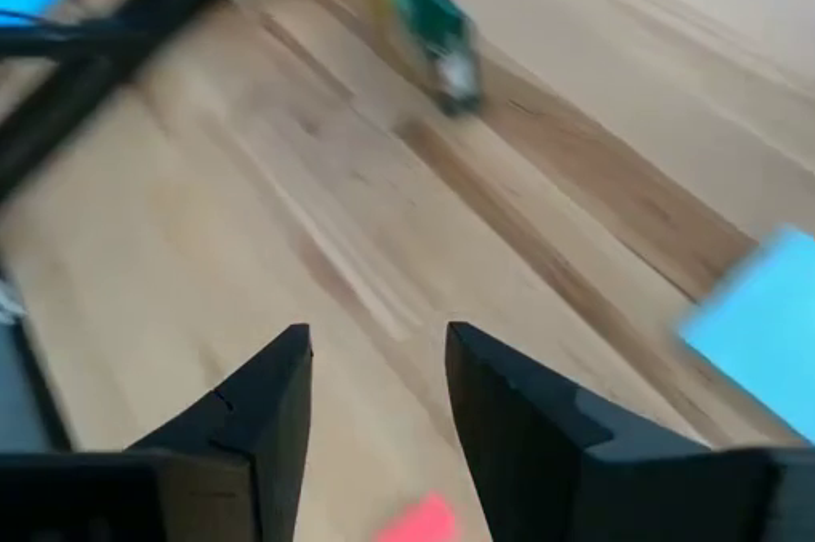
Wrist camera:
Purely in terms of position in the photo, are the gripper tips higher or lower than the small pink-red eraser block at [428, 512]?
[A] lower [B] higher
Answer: [B]
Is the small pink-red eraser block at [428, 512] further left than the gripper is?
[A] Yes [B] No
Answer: [B]
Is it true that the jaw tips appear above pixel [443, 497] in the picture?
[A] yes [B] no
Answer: [A]
